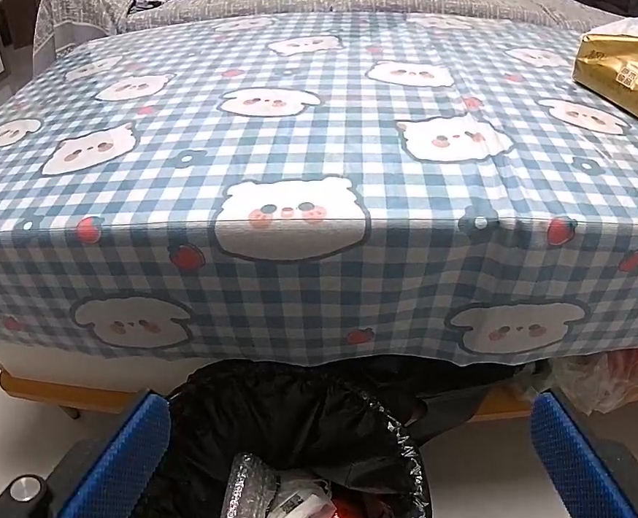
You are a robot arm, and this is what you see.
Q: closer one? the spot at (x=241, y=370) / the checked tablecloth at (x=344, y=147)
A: the checked tablecloth at (x=344, y=147)
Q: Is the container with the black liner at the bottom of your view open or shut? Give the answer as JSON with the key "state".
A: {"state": "open"}
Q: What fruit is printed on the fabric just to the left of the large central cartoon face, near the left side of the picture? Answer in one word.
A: Strawberry
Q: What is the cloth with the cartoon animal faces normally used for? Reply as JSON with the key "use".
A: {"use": "covering and protecting a table"}
